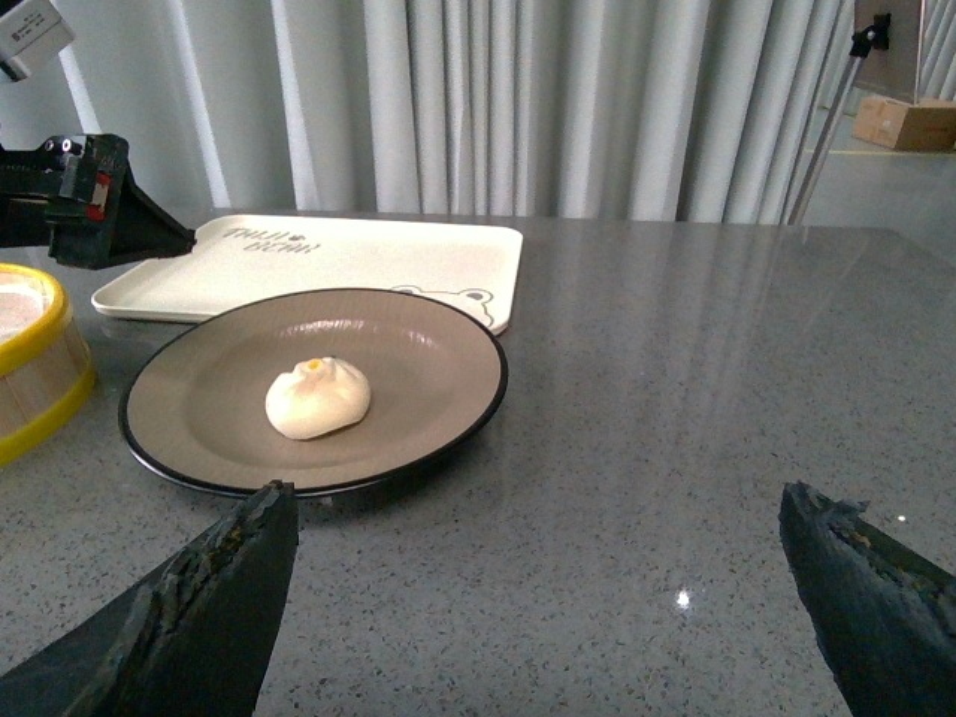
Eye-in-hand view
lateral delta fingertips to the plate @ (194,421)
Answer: 173 mm to the left
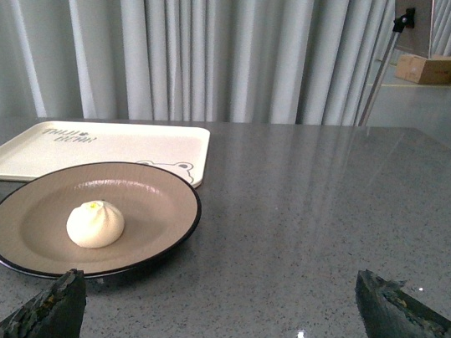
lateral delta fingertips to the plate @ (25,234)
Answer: 178 mm to the left
